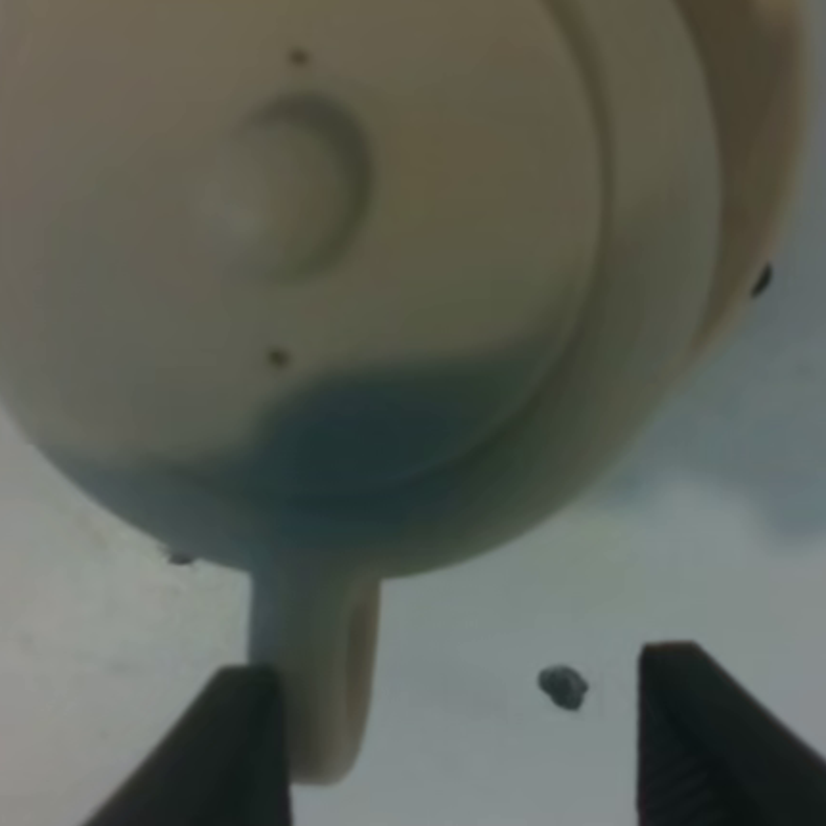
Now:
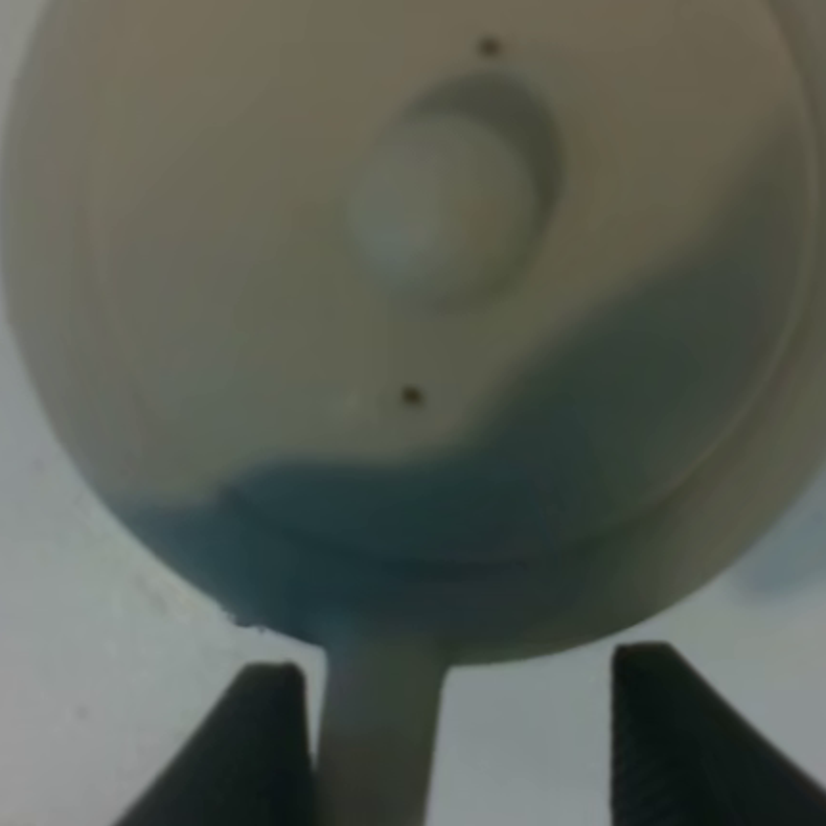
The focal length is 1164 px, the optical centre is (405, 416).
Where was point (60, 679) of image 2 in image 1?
[5, 607]
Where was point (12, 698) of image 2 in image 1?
out of view
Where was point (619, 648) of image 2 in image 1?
on the gripper
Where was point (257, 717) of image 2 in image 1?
on the gripper
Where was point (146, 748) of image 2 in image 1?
[84, 673]
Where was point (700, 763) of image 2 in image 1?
on the gripper
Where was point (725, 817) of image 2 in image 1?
on the gripper
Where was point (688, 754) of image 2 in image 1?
on the gripper
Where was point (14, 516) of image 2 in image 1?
out of view
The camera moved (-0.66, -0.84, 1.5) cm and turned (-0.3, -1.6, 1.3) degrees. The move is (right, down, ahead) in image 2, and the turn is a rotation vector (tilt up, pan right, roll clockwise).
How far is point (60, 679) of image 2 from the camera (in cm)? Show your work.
In image 1: (5, 607)
Lens distortion: small
Without the rotation = (5, 607) rotated by (0.3, 1.6, -1.3) degrees = (46, 608)
Shift in y = 608 - 679 = -71 px
Pixels from centre = 608 - 416 = 192 px
Depth = (focal length * move down - pixels from centre * move ahead) / shift = (1164 * (-0.84) - 192 * 1.5) / (-71) = (-977.76 - 288) / (-71) = -1265.76 / (-71) = 17.8 cm
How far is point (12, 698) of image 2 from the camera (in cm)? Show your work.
In image 1: out of view, so can't triangulate
Estimated depth ≈ 17.9 cm
